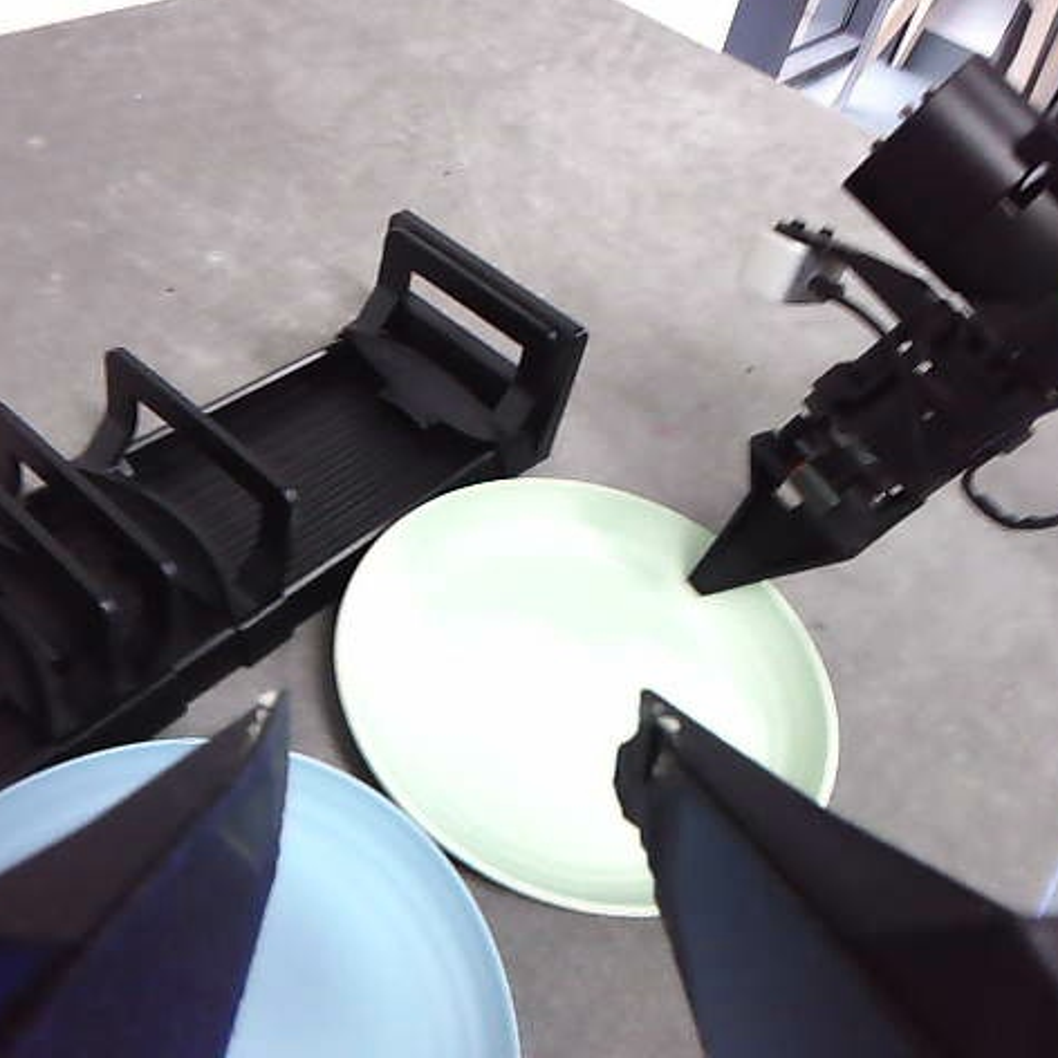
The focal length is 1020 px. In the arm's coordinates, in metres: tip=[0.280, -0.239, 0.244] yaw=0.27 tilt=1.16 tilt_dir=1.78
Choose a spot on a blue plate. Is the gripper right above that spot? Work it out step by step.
Blue plate: pixel (335, 926)
Spot straight below the gripper: below the picture
Gap right in the picture ≈ -0.012 m
Gap up in the picture ≈ 0.071 m
Picture right, in the arm's axes = (cos(yaw), sin(yaw)) = (cos(0.27), sin(0.27)) = (0.964, 0.267)
Picture up, in the arm's axes = (-sin(yaw), cos(yaw)) = (-0.267, 0.964)
Move = gap right · picture right + gap up · picture up = -0.012 · (0.964, 0.267) + 0.071 · (-0.267, 0.964) = (-0.031, 0.065) m
Target = tip + move = (0.280, -0.239) + (-0.031, 0.065) = (0.249, -0.174) m
Distance to move = √((-0.031)² + 0.065²) = 0.072 m
Lined up (within 0.02 m)? 0.072 ≥ 0.02, so no
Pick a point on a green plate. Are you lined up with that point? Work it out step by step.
Green plate: pixel (579, 653)
Spot straight below the gripper: below the picture
Gap right in the picture ≈ 0.082 m
Gap up in the picture ≈ 0.193 m
Picture right, in the arm's axes = (cos(yaw), sin(yaw)) = (cos(0.27), sin(0.27)) = (0.964, 0.267)
Picture up, in the arm's axes = (-sin(yaw), cos(yaw)) = (-0.267, 0.964)
Move = gap right · picture right + gap up · picture up = 0.082 · (0.964, 0.267) + 0.193 · (-0.267, 0.964) = (0.028, 0.208) m
Target = tip + move = (0.280, -0.239) + (0.028, 0.208) = (0.308, -0.031) m
Distance to move = √(0.028² + 0.208²) = 0.210 m
Lined up (within 0.02 m)? 0.210 ≥ 0.02, so no
